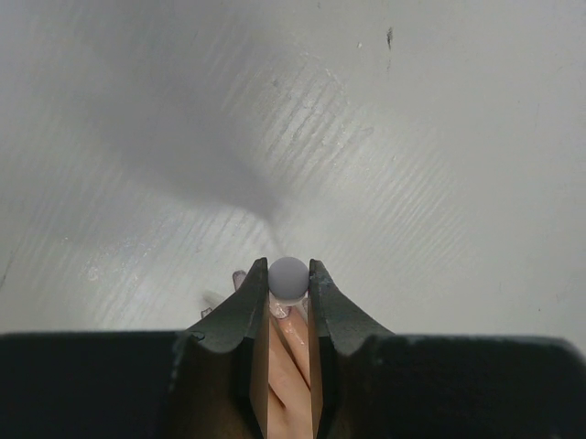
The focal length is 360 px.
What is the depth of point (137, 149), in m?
0.144
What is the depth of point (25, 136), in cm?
13.3
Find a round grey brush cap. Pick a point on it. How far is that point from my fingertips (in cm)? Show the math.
Where the fingertips would meet: at (290, 266), depth ≈ 14.9 cm
Round grey brush cap: at (288, 273), depth ≈ 13.2 cm
Ahead = object depth − fingertip depth = 13.2 − 14.9 = -1.7 cm
Right of the fingertips ≈ 0.0 cm
Down from the fingertips ≈ 0.0 cm
Total distance = √(ahead² + right² + down²) = √((-1.7)² + 0.0² + 0.0²) = 1.7 cm
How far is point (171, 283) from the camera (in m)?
0.177
